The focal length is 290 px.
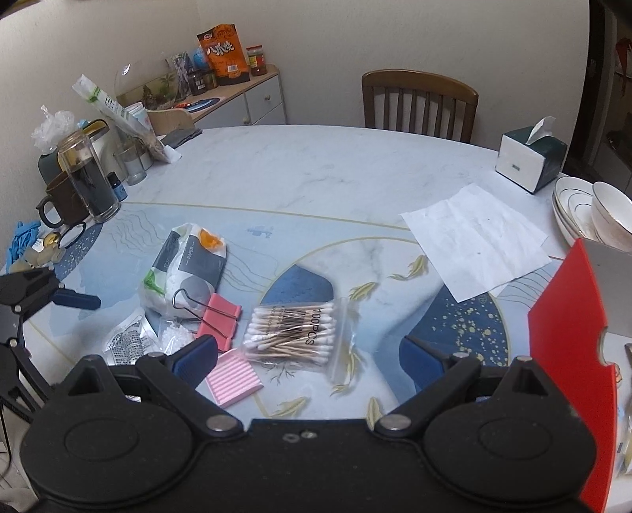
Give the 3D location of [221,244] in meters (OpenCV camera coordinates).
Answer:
(-0.104, -0.030, 0.335)

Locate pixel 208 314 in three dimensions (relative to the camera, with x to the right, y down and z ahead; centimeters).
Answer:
(-9.3, 4.1, 25.9)

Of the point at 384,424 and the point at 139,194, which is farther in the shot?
the point at 139,194

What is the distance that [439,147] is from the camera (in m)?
0.482

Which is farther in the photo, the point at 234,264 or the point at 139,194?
the point at 139,194

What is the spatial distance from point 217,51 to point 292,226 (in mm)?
977

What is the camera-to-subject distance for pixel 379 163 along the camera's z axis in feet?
1.481

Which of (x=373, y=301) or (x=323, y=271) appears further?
(x=323, y=271)

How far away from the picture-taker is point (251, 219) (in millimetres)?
385

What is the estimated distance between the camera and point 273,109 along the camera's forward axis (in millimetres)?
1085

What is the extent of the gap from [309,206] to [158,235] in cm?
22.3

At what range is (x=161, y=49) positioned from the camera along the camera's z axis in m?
0.777

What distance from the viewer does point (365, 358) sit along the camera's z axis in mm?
241

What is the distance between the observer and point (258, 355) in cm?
24.0

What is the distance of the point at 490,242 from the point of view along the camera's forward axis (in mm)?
308

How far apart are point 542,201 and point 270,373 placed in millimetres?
473

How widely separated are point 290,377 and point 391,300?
0.120m
